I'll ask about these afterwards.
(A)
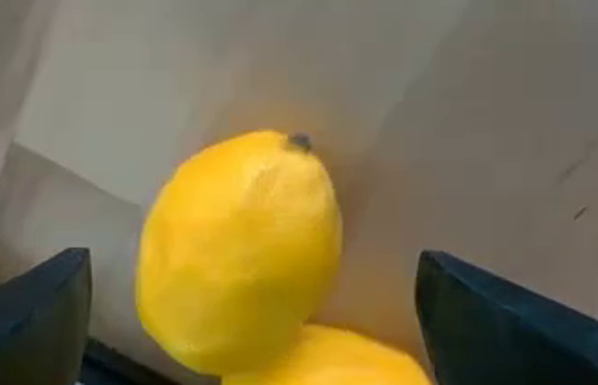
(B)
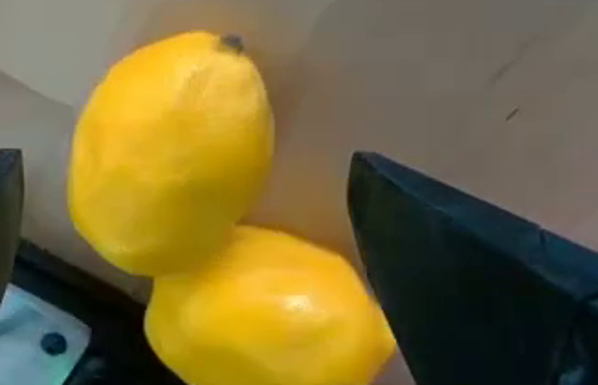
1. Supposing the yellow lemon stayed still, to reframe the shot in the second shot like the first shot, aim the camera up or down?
up
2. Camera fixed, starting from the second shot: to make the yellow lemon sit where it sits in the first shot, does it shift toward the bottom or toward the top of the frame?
toward the bottom
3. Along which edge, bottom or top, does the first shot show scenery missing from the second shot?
top
